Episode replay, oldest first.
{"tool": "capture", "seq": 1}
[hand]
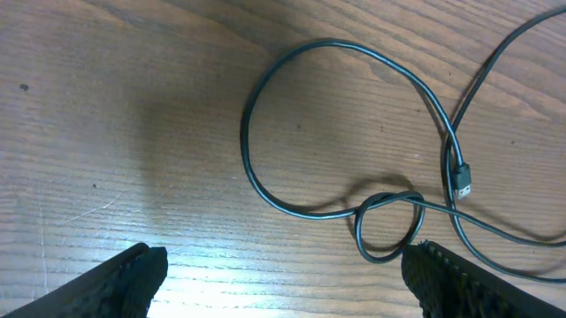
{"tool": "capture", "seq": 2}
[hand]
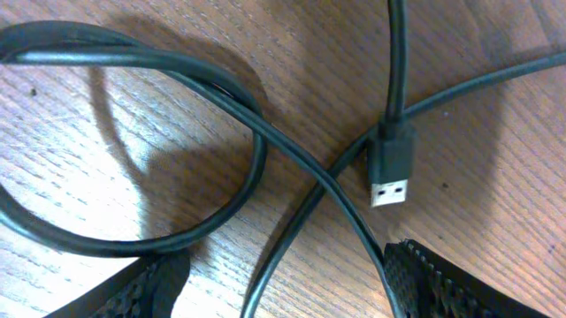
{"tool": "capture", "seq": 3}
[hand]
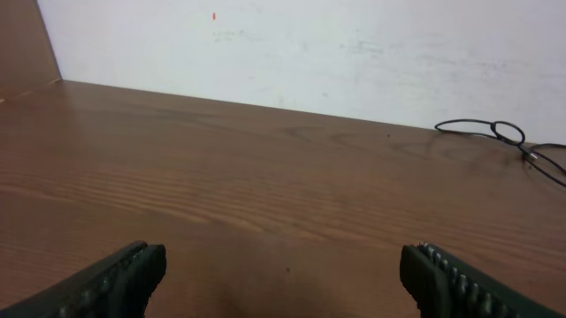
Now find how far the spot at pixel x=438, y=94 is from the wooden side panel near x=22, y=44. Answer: About 81.9 centimetres
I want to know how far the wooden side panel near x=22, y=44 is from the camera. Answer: About 54.6 centimetres
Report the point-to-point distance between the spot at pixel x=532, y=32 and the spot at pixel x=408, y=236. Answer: About 47.1 centimetres
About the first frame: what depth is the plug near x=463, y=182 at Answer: About 22.8 centimetres
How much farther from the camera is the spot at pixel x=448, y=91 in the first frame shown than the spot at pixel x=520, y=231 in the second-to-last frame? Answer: 11.9 centimetres
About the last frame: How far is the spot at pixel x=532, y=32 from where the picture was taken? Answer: About 51.1 centimetres
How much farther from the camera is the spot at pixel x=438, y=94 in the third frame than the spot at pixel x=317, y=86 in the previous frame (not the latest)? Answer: 48.5 centimetres
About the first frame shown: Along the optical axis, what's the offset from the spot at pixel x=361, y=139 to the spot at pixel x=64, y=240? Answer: About -5.8 centimetres
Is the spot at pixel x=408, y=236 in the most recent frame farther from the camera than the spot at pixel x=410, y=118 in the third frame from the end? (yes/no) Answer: Yes
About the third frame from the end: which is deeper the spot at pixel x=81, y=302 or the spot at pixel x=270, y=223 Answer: The spot at pixel x=270, y=223
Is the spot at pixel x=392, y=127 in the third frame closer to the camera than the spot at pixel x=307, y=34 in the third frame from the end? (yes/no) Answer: No
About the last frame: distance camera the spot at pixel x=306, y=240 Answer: About 31.4 centimetres
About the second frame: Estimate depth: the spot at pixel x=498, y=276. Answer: About 12.5 centimetres
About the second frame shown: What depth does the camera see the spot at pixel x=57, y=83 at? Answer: About 8.0 centimetres
